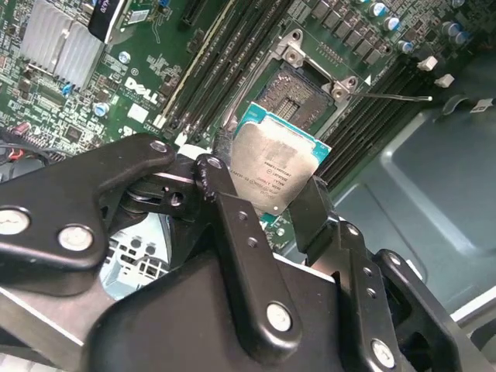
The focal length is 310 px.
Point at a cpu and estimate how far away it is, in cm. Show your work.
Position in the image: (278, 164)
Edges: (232, 143), (303, 187)
Size in pixels = √((303 − 232)² + (187 − 143)²) = 84 px
Real size ≈ 4.2 cm
Depth = focal length × real size / size in pixels = 310 × 4.2 / 84 = 15.5 cm
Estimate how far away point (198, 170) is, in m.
0.105
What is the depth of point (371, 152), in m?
0.270
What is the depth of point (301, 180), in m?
0.150
